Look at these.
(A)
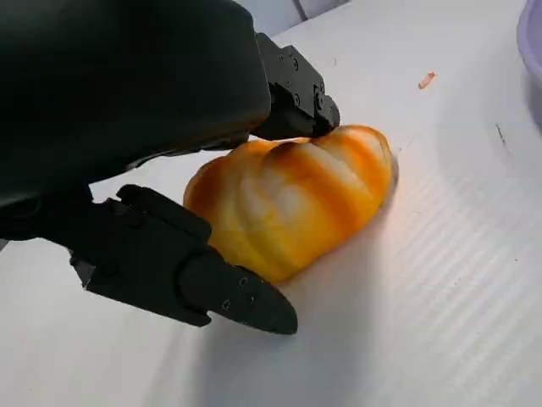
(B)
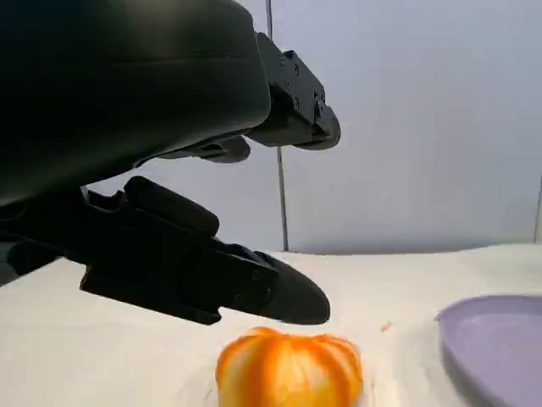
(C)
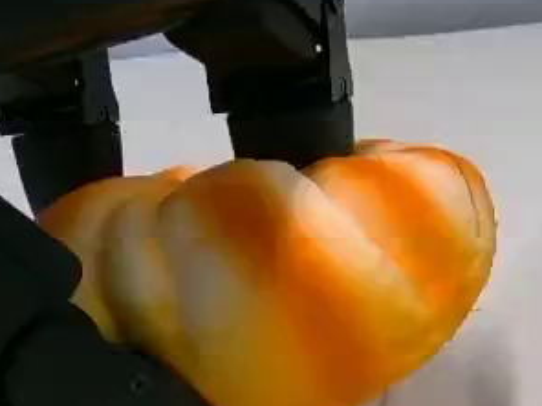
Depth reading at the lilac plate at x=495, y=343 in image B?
11.1 in
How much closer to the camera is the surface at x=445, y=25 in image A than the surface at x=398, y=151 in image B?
10.2 in
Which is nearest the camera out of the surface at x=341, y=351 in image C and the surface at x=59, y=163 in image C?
The surface at x=341, y=351 in image C
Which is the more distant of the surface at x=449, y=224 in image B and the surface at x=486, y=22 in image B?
The surface at x=449, y=224 in image B
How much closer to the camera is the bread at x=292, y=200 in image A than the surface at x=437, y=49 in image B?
12.2 in
